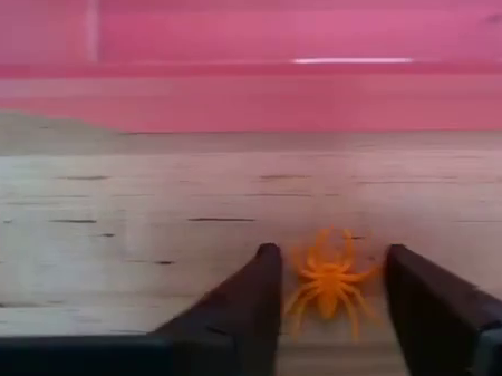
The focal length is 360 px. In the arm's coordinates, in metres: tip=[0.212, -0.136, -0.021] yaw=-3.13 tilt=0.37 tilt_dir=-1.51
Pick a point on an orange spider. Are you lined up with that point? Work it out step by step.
Orange spider: at (328, 288)
Spot straight below the gripper: (339, 258)
Offset right in the picture ≈ -0.003 m
Offset up in the picture ≈ -0.007 m
Picture right, in the arm's axes = (cos(yaw), sin(yaw)) = (cos(-3.13), sin(-3.13)) = (-1.000, -0.012)
Picture up, in the arm's axes = (-sin(yaw), cos(yaw)) = (0.012, -1.000)
Move = offset right · picture right + offset up · picture up = -0.003 · (-1.000, -0.012) + (-0.007) · (0.012, -1.000) = (0.003, 0.007) m
Goal = tip + move = (0.212, -0.136) + (0.003, 0.007) = (0.215, -0.129) m
Length of the move = √(0.003² + 0.007²) = 0.008 m
Lined up (within 0.02 m)? 0.008 < 0.02, so yes
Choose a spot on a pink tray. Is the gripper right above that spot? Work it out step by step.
Pink tray: at (153, 64)
Spot straight below the gripper: (339, 258)
Offset right in the picture ≈ -0.053 m
Offset up in the picture ≈ 0.056 m
Picture right, in the arm's axes = (cos(yaw), sin(yaw)) = (cos(-3.13), sin(-3.13)) = (-1.000, -0.012)
Picture up, in the arm's axes = (-sin(yaw), cos(yaw)) = (0.012, -1.000)
Move = offset right · picture right + offset up · picture up = -0.053 · (-1.000, -0.012) + 0.056 · (0.012, -1.000) = (0.054, -0.055) m
Goal = tip + move = (0.212, -0.136) + (0.054, -0.055) = (0.266, -0.191) m
Length of the move = √(0.054² + (-0.055)²) = 0.077 m
Lined up (within 0.02 m)? 0.077 ≥ 0.02, so no
